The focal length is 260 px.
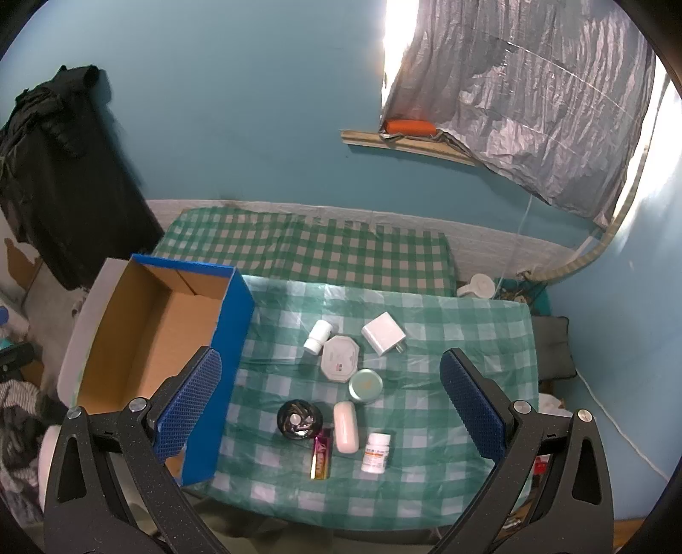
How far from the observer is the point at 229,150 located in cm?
80.8

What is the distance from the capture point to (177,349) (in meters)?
0.39

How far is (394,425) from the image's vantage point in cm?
33.0

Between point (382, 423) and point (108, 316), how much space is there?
18.29 inches

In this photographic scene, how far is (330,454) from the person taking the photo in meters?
0.31

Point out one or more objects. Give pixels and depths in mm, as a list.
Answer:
- green round tin (365,386): 308 mm
- octagonal white case (340,357): 370 mm
- white charger (382,333): 383 mm
- labelled medicine bottle (376,452): 284 mm
- white oval case (345,427): 300 mm
- black round dish (299,419): 309 mm

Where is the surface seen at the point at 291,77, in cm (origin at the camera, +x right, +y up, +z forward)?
(-10.7, 54.9, 57.2)

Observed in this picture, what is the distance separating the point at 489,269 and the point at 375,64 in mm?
1002

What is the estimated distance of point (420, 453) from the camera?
0.30m

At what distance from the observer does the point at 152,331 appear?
1.340 feet

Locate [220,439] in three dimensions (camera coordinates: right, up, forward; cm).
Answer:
(-16.4, -24.4, 31.2)

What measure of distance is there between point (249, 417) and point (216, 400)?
6.4cm

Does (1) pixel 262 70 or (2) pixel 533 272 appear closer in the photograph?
(1) pixel 262 70

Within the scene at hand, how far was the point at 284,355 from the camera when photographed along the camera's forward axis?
393 mm

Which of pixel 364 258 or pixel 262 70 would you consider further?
pixel 364 258

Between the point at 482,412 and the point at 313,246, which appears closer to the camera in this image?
the point at 482,412

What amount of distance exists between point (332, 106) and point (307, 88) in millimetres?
91

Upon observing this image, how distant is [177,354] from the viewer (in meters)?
0.39
